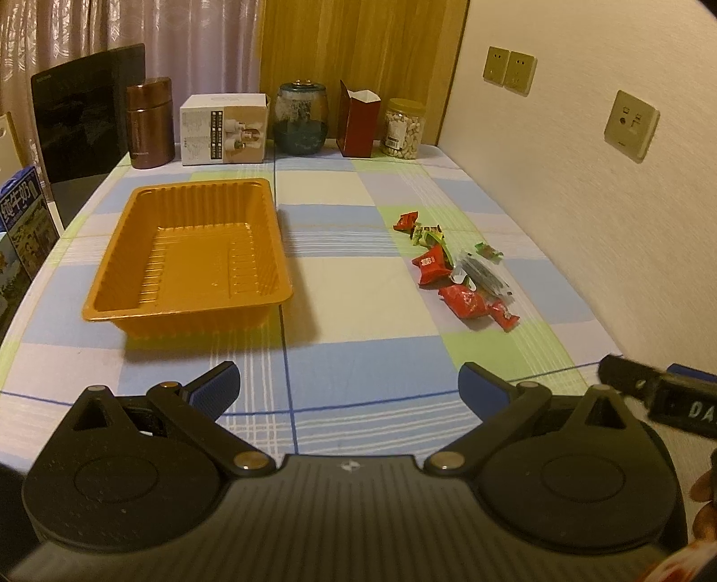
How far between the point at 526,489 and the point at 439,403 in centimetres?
28.1

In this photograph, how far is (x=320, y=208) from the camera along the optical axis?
0.56 meters

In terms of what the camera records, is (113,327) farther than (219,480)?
Yes

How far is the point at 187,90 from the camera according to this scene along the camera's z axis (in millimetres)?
1313

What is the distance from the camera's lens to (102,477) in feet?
0.14

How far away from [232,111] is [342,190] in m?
0.29

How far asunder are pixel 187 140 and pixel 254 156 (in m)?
0.15

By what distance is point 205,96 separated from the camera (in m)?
0.62

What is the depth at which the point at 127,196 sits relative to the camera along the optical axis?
20.76 inches

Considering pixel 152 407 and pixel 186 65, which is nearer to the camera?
pixel 152 407

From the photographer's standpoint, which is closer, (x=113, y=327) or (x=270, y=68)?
(x=113, y=327)

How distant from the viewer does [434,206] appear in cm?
62.0

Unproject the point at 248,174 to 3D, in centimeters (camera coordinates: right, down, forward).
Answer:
(-20.4, -22.0, 63.4)

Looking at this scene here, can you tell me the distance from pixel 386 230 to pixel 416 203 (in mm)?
132

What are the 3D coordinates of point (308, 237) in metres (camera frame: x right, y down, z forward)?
(-0.061, -0.068, 0.493)

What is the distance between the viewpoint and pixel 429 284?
17.42 inches

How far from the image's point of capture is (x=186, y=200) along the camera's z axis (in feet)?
1.50

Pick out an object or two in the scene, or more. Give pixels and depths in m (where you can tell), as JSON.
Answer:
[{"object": "white box", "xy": [224, 130], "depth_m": 0.610}, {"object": "brown flask", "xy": [150, 123], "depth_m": 0.565}, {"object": "wall", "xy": [583, 202], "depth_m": 0.449}, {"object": "red carton", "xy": [357, 120], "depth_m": 0.683}, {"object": "glass jar", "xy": [301, 117]}, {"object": "empty orange plastic tray", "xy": [130, 287], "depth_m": 0.343}]
